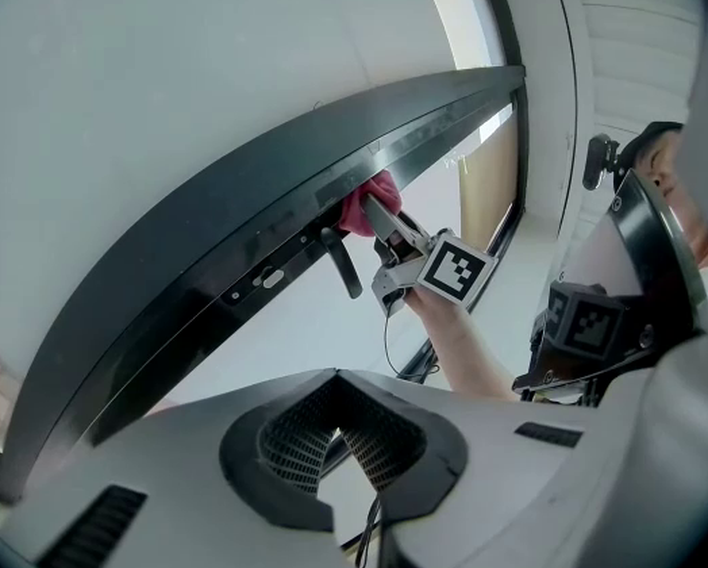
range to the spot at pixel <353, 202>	27.6 cm
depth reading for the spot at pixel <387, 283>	28.9 cm
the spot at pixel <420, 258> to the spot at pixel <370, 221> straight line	8.9 cm
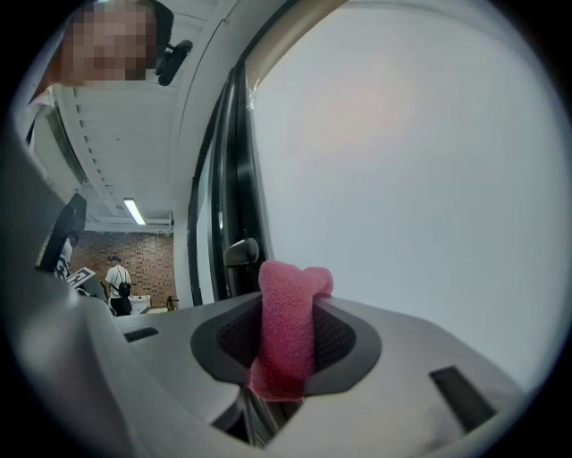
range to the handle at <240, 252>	20.0 cm
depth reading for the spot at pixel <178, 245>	202.7 cm
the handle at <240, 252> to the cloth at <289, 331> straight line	14.6 cm
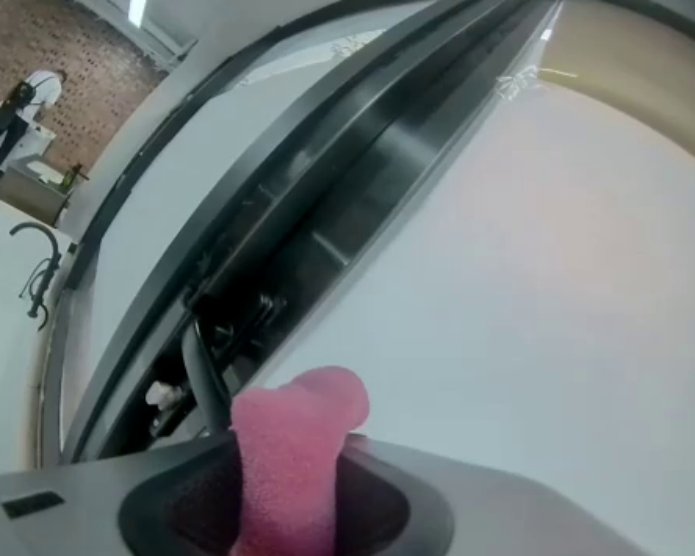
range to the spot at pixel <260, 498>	6.0 cm
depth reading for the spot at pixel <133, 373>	16.4 cm
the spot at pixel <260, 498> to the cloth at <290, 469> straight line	1.8 cm
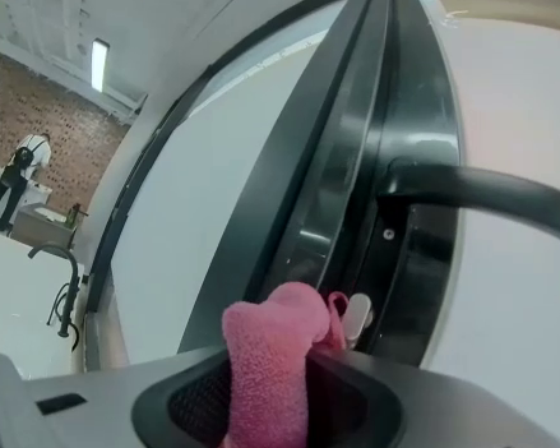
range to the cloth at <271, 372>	7.6 cm
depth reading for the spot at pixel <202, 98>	130.5 cm
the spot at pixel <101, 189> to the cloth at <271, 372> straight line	256.1 cm
